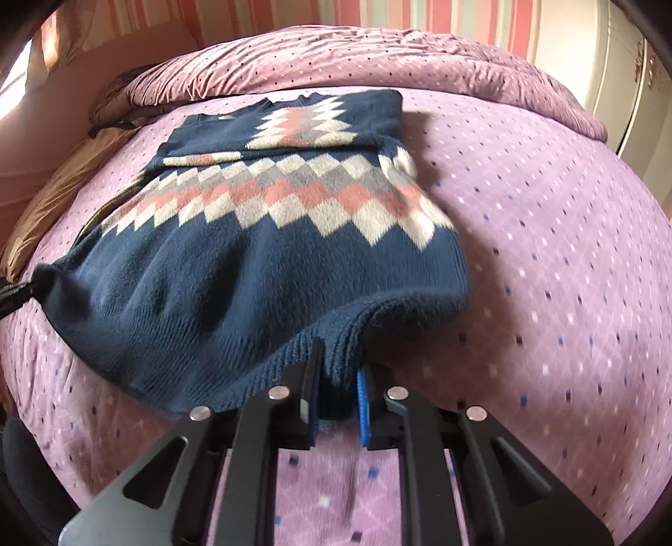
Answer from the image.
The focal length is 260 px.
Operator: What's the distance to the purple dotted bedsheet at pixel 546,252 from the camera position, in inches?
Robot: I'd say 8.8 inches.
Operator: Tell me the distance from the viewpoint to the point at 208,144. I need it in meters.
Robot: 0.353 meters from the camera.
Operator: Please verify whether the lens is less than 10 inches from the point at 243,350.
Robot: Yes.
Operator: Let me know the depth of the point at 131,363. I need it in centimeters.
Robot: Roughly 15.8 centimeters from the viewpoint.
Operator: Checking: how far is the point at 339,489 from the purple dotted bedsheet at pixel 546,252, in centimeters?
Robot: 30.6 centimeters
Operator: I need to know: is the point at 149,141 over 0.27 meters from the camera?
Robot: Yes.
